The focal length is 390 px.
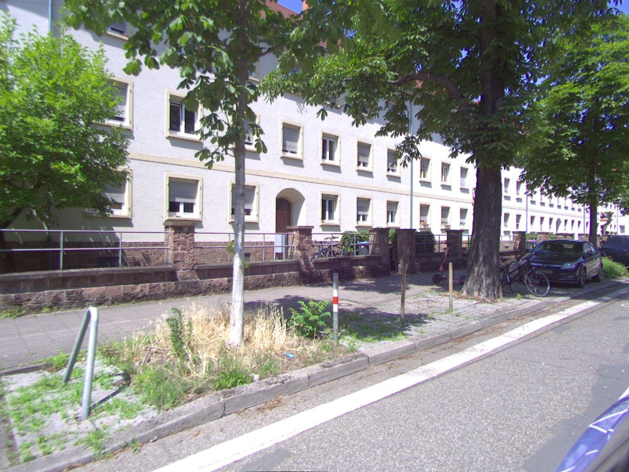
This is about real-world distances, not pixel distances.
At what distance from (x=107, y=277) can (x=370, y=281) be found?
22.8ft

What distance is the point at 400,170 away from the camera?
80.0 ft

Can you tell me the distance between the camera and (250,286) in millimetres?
9518

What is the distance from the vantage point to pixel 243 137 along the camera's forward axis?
4.75m

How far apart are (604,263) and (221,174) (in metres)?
15.3

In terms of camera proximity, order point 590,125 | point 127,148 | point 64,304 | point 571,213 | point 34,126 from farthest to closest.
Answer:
point 571,213
point 590,125
point 127,148
point 34,126
point 64,304

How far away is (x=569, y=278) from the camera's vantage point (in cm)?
1202

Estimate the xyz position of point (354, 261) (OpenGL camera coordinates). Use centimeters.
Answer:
(123, -76, -1231)

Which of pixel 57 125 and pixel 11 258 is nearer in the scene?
pixel 57 125

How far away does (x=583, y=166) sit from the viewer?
16.7 metres

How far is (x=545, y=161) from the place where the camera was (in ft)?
55.8

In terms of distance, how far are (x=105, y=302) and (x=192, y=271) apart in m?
1.90

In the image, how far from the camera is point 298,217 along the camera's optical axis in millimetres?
19100

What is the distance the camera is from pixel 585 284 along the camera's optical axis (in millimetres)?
12305

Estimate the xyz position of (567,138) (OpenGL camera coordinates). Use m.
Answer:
(9.86, 3.69, -15.96)

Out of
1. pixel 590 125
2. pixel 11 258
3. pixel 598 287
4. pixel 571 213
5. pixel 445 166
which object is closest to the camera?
pixel 11 258

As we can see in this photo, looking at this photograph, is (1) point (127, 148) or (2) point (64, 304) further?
(1) point (127, 148)

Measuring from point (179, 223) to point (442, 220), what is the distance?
23.1 meters

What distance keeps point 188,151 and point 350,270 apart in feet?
25.5

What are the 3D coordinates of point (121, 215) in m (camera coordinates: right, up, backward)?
(-6.66, 0.67, -13.00)

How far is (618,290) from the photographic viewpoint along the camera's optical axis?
38.0ft

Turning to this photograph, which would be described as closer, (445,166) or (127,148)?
(127,148)

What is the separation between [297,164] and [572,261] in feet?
37.3
